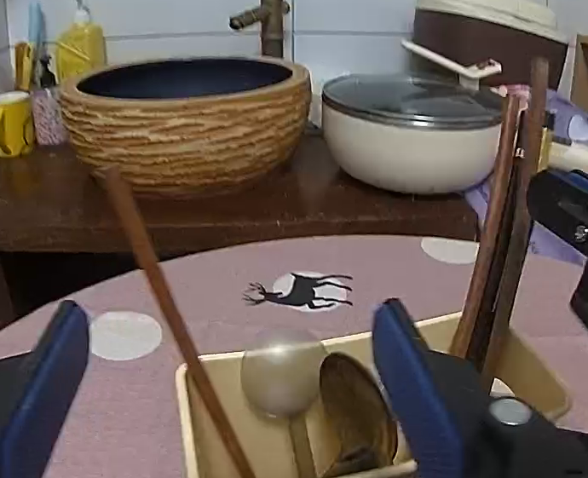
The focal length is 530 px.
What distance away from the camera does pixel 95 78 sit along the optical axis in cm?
77.8

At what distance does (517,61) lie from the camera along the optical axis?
814 mm

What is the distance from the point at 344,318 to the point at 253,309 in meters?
0.09

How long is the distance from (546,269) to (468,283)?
10.3 cm

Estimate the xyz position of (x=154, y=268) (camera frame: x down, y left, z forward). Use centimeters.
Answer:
(1.1, 4.9, 18.2)

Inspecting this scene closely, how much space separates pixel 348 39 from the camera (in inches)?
39.52

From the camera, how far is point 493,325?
0.708 feet

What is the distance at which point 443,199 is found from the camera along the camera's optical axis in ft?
2.33

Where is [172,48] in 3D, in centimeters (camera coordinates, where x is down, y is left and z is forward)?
(-37.5, 23.6, 96.5)

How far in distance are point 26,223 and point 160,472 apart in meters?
0.43

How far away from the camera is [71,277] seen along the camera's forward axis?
2.663 feet

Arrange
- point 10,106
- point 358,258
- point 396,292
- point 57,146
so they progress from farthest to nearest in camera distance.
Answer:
1. point 57,146
2. point 10,106
3. point 358,258
4. point 396,292

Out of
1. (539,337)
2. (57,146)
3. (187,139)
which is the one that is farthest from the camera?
(57,146)

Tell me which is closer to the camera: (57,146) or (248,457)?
(248,457)

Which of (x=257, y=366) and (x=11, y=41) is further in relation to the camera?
(x=11, y=41)

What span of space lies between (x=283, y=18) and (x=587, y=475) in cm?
101.3

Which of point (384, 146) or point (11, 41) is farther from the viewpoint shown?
point (11, 41)

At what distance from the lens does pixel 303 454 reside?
8.91 inches

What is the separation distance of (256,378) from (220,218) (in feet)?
1.49

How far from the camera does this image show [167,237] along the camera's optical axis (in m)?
0.63

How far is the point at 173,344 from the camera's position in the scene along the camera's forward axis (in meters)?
0.43

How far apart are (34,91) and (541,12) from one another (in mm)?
954

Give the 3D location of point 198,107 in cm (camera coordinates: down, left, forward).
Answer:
(-15.6, 11.2, 60.4)
